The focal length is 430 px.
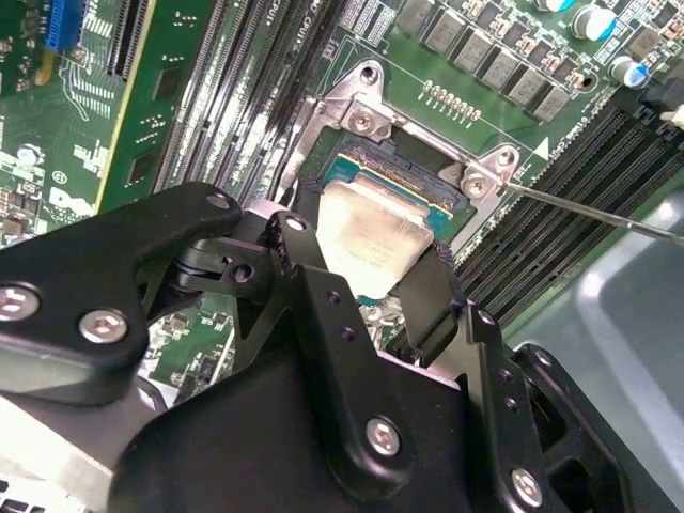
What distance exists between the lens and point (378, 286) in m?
0.162

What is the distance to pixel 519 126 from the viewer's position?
0.465 ft

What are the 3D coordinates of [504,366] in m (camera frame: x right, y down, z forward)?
(0.038, 0.026, 0.097)

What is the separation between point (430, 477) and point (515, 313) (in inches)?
5.40

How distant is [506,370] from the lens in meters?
0.096

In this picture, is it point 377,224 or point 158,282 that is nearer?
point 158,282

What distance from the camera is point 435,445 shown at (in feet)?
0.244

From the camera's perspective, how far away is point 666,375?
0.445 ft

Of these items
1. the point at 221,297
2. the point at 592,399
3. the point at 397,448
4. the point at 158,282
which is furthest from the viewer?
the point at 221,297

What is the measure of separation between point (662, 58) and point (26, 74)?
0.615ft

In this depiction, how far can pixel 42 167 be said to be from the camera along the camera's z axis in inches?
6.10

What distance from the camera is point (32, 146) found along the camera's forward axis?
0.491 feet

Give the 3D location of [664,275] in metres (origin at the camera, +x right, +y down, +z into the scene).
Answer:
(0.117, 0.007, 0.151)

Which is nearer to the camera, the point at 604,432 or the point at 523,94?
the point at 604,432

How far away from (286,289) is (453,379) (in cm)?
4.5

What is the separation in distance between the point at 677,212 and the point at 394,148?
0.355 ft

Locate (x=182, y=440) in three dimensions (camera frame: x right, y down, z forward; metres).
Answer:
(-0.020, 0.024, 0.055)

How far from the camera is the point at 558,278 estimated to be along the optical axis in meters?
0.177

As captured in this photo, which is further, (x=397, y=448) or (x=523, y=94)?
(x=523, y=94)

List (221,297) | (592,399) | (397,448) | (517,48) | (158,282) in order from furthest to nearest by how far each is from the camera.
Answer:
1. (221,297)
2. (592,399)
3. (517,48)
4. (158,282)
5. (397,448)

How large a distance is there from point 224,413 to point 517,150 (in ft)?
0.427

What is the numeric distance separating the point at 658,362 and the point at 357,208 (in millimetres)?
112

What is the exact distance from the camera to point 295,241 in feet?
0.351
